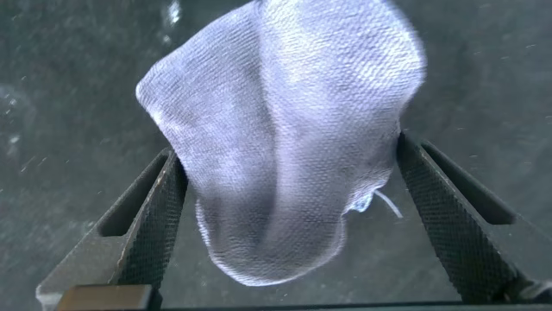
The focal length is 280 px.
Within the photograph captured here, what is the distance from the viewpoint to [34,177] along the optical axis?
129 millimetres

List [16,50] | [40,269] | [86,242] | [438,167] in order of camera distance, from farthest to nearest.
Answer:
[40,269] → [16,50] → [438,167] → [86,242]

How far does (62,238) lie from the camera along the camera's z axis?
0.459 feet

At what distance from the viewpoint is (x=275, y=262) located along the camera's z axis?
0.099 m

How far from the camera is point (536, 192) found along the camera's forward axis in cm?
15.6

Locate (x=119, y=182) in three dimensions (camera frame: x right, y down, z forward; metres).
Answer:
(-0.072, 0.013, 0.133)

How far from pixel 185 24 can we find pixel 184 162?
60mm

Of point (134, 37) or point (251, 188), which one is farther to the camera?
point (134, 37)

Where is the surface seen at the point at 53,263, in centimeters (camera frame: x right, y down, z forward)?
(-11.3, 5.6, 14.3)

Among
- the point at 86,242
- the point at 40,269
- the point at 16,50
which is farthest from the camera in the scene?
the point at 40,269

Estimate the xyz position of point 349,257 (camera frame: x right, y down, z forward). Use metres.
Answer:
(0.044, 0.058, 0.156)

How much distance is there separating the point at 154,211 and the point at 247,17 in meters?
0.066

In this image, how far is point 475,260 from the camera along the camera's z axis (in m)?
0.073

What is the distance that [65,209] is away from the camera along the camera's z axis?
13.5 centimetres

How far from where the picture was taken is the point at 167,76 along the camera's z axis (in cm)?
8.8

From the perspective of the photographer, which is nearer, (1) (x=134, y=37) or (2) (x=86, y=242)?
(2) (x=86, y=242)

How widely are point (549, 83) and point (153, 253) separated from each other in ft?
0.641

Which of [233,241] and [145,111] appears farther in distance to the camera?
[145,111]

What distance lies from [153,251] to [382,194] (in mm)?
115

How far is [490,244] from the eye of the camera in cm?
6.8

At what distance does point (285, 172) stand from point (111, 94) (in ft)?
0.286

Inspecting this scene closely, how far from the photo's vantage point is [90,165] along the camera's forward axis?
129 mm

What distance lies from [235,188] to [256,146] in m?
0.017
